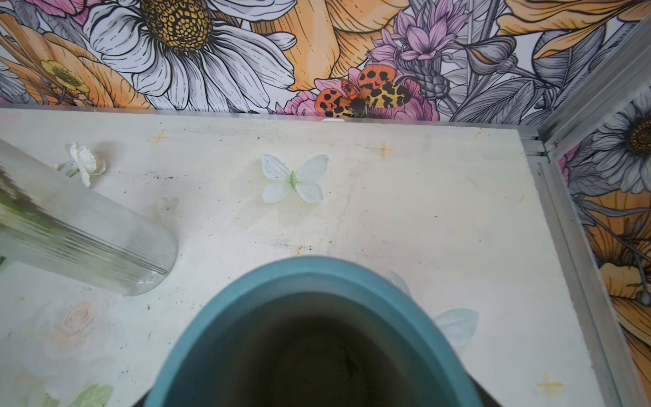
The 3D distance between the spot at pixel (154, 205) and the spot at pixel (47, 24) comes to 298 millimeters.
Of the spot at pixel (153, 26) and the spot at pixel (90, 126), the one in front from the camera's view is the spot at pixel (153, 26).
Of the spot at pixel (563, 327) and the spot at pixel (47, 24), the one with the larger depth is the spot at pixel (47, 24).
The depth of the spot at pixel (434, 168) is 347 millimeters.
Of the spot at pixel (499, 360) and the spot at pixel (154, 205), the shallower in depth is the spot at pixel (499, 360).
